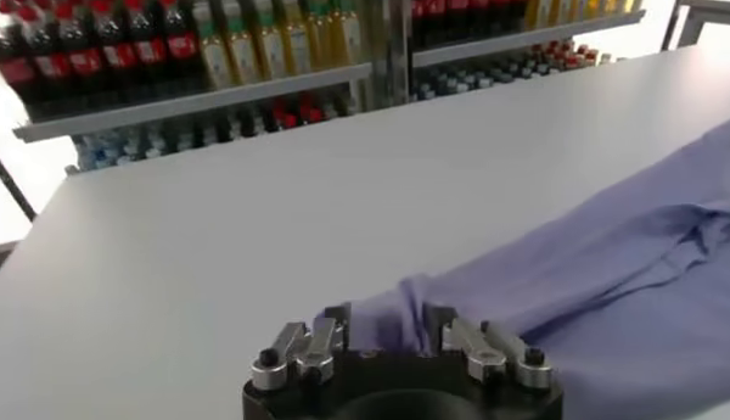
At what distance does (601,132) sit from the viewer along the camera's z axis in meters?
0.535

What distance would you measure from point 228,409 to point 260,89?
936 millimetres

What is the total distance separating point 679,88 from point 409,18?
60.5 centimetres

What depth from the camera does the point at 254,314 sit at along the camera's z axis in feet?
1.066

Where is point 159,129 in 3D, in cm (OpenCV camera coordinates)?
(-61.5, -24.0, 120.1)

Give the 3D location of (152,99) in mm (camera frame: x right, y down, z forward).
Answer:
(-535, -278, 1008)

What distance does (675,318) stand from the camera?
0.916 feet

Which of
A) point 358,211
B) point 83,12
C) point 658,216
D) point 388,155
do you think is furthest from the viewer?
point 83,12

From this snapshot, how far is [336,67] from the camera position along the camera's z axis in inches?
43.93

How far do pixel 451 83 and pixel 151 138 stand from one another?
3.047 feet

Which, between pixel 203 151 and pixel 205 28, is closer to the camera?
pixel 203 151

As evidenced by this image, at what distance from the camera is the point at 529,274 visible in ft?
1.042

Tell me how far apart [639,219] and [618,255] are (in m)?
0.044

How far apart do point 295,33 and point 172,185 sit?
0.685m

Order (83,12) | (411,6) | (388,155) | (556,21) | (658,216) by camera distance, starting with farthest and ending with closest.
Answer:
(556,21) → (411,6) → (83,12) → (388,155) → (658,216)

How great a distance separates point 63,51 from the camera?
0.904m

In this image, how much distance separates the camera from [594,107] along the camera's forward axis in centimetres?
59.8

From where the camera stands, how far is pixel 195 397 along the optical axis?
26.9 cm

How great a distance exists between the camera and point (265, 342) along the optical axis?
302 mm

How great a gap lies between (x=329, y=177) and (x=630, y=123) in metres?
0.419

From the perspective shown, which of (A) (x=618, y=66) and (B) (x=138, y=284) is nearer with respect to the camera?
(B) (x=138, y=284)

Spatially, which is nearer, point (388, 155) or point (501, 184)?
point (501, 184)

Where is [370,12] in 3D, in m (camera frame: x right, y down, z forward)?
(0.014, -0.515, 1.056)
